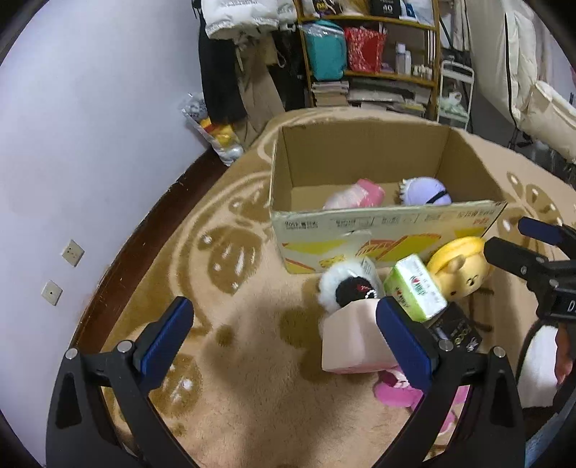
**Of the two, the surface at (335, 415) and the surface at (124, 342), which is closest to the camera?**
surface at (124, 342)

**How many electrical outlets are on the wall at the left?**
There are two outlets on the wall.

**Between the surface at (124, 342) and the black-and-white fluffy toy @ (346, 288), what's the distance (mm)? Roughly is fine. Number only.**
177

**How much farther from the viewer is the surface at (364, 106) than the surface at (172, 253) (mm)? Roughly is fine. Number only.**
688

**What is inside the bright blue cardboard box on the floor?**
The box is white, not blue; it holds a pink item and a bluish-purple and white item.

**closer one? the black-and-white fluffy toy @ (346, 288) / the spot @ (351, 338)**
spot @ (351, 338)

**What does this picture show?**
A robot gripper's black fingers reach over a patterned brown rug with an open white box and a group of small items, with a wooden shelf and hanging clothes in the background.

